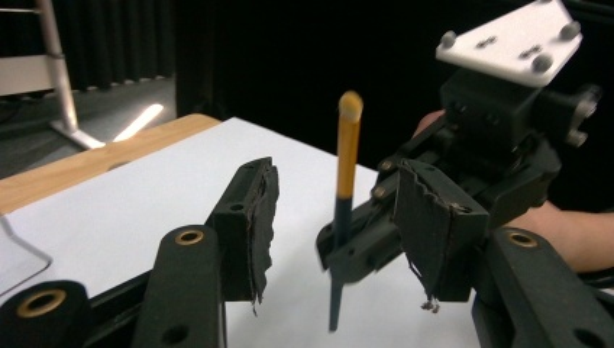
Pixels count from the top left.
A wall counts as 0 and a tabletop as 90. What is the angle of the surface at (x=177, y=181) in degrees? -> 90
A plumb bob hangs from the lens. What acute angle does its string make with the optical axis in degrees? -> 59
